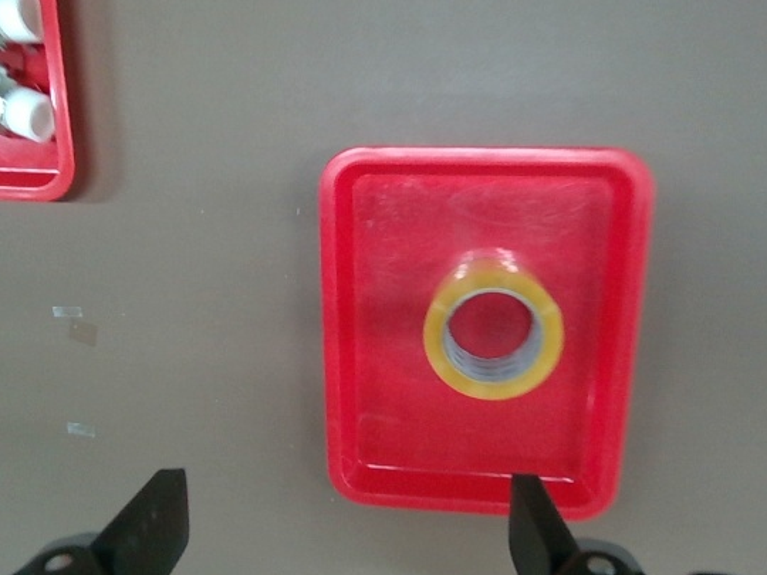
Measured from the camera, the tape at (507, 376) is forty-six centimetres away.
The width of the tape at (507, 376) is twelve centimetres.
